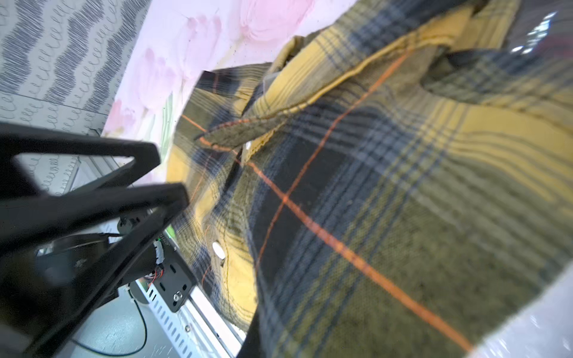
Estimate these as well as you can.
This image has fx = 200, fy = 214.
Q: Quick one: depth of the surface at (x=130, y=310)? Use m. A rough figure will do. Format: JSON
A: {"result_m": 0.37}
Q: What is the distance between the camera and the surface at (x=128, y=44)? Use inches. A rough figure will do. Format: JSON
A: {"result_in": 16}
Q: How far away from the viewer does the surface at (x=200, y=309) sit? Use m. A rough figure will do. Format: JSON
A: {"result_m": 0.32}
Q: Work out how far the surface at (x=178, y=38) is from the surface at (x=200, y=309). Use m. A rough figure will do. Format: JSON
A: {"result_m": 0.42}
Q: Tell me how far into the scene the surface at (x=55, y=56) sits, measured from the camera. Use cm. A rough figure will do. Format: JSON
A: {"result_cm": 35}
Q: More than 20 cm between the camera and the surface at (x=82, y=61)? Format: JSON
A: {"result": true}
